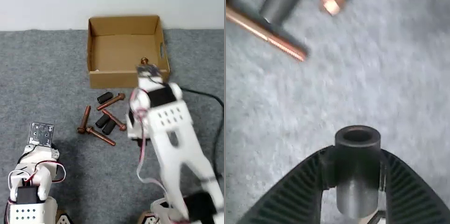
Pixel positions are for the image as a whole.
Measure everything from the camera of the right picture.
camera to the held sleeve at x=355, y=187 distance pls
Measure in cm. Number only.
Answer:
11.8
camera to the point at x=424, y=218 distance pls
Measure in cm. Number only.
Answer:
8.5
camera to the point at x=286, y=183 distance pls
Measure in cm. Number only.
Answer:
10.4
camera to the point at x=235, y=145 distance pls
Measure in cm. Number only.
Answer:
25.3
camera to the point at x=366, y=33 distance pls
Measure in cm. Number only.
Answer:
20.0
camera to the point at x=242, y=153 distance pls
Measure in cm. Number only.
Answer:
25.6
